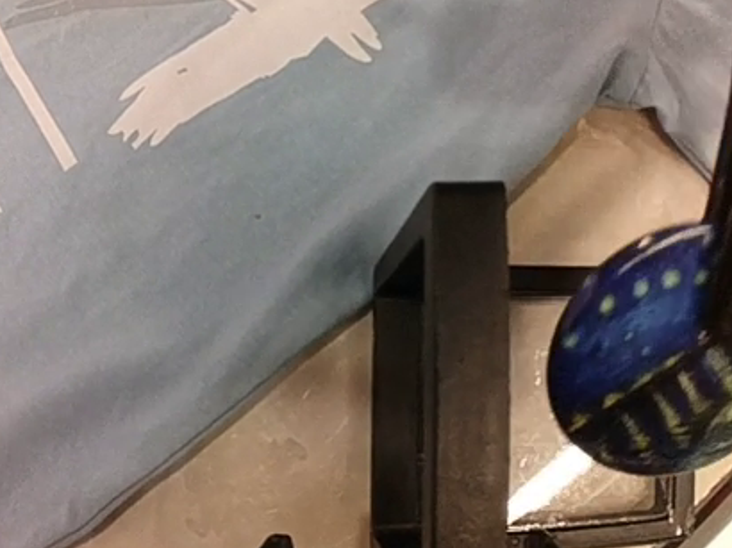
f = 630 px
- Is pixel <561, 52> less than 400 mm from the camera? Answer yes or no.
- Yes.
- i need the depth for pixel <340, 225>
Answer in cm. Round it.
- The camera is 15 cm from pixel <340, 225>.
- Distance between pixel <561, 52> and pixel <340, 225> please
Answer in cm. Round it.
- About 8 cm, straight-line.
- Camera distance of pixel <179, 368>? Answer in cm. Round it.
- Roughly 15 cm from the viewpoint.
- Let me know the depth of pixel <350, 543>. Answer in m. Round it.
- 0.14 m, roughly.
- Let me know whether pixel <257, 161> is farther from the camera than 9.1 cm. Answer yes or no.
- Yes.
